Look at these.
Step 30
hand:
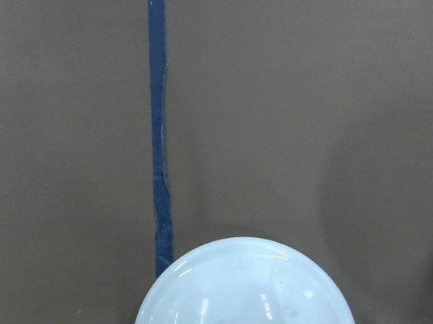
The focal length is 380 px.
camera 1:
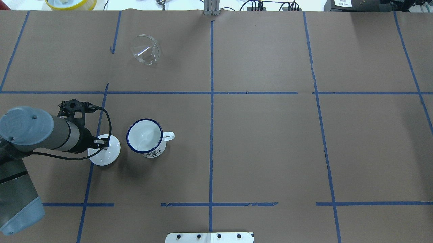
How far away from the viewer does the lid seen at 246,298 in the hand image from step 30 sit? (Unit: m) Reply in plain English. Roughly 0.179 meters from the viewpoint.
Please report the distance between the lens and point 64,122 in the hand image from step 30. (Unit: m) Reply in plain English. Depth: 0.207 meters.
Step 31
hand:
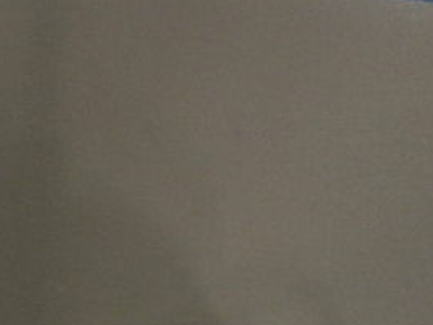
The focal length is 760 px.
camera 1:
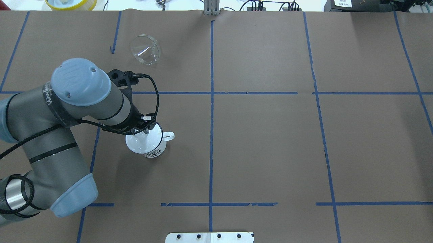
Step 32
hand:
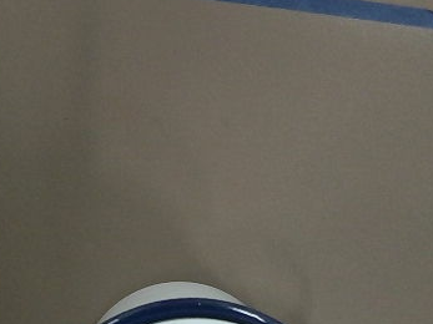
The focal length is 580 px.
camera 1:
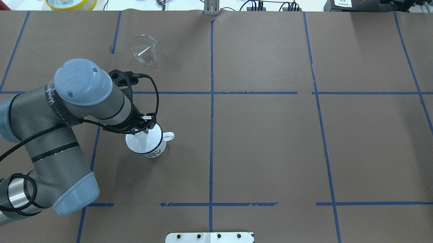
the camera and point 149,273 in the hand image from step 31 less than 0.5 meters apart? yes
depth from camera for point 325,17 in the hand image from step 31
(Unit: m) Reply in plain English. Point 325,17 in the hand image from step 31 sits about 0.310 meters away.
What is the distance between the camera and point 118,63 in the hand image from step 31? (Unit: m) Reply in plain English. 0.301 meters, roughly.
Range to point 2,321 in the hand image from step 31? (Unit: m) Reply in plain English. 0.284 meters, roughly.
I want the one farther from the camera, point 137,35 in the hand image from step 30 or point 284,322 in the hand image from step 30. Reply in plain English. Looks like point 137,35 in the hand image from step 30.
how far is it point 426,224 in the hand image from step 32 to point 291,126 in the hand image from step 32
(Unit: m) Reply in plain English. Around 0.084 meters, point to point.
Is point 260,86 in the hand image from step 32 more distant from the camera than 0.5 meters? no
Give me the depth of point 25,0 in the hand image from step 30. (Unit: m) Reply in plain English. Roughly 0.214 meters from the viewpoint.
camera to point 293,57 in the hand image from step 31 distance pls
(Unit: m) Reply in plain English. Close to 0.307 meters.
